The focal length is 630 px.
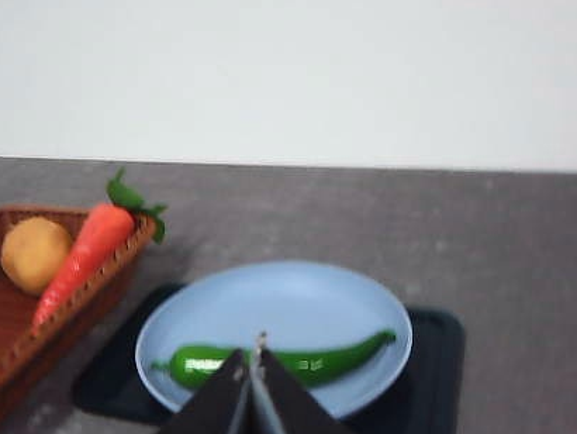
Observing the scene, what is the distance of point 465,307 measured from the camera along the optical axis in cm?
51.5

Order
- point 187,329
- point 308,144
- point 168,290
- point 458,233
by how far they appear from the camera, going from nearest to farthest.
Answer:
point 187,329 < point 168,290 < point 458,233 < point 308,144

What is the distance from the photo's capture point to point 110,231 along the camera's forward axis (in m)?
0.535

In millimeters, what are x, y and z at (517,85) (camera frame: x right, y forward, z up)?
(244, 706, 141)

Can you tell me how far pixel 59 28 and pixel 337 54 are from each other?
1.198 ft

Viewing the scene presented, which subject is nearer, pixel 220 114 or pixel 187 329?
pixel 187 329

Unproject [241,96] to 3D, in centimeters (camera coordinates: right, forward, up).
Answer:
(-5.9, 79.5, 15.0)

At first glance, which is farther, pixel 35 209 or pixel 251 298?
pixel 35 209

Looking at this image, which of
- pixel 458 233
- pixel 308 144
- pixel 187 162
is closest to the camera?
pixel 458 233

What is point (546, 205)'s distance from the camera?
2.176 ft

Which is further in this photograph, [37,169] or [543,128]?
[37,169]

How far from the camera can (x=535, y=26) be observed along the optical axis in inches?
26.64

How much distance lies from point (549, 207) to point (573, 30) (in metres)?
0.181

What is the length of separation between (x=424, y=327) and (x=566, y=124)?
34.4 centimetres

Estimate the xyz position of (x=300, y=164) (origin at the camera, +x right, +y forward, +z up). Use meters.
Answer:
(0.015, 0.814, 0.067)

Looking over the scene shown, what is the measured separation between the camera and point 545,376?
0.437 m

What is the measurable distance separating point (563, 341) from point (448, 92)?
0.345 m

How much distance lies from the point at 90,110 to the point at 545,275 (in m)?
0.612

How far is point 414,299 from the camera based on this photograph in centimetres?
53.2

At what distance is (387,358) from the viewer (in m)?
0.443

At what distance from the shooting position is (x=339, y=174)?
0.786 metres

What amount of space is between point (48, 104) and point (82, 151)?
0.253 ft

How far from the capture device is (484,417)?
0.408m
